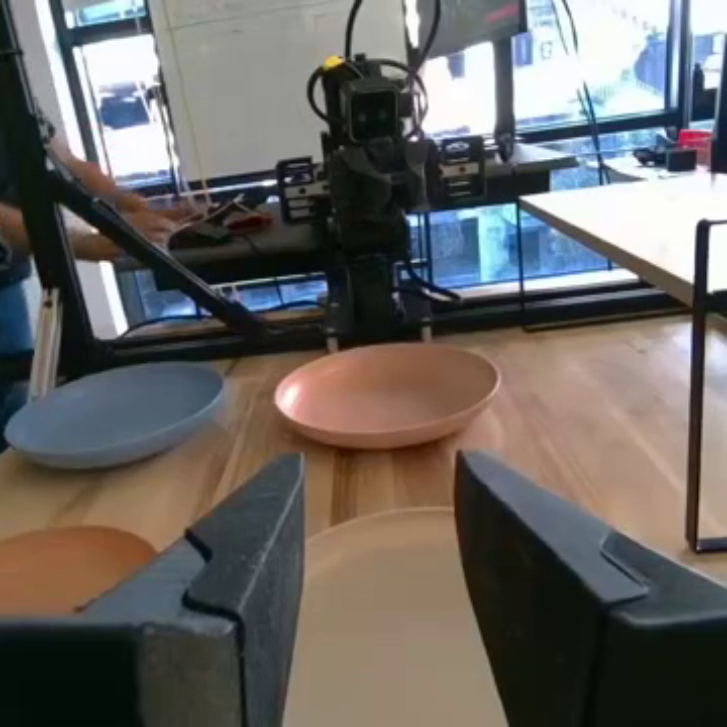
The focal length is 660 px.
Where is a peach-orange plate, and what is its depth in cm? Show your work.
Position in the image: (378, 396)
Endpoints: (278, 406), (499, 386)
Size in the image = √((499 − 278)² + (406 − 386)²) = 222 px
Physical size ≈ 18.9 cm
Distance = focal length × physical size ÷ size in the image = 660 × 18.9 ÷ 222 = 56.2 cm
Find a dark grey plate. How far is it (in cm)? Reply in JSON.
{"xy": [122, 414], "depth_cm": 65.0}
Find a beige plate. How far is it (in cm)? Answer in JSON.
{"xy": [392, 663], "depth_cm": 31.6}
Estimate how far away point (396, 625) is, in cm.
34.0
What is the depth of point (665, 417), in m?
0.51
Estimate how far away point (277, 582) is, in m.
0.07
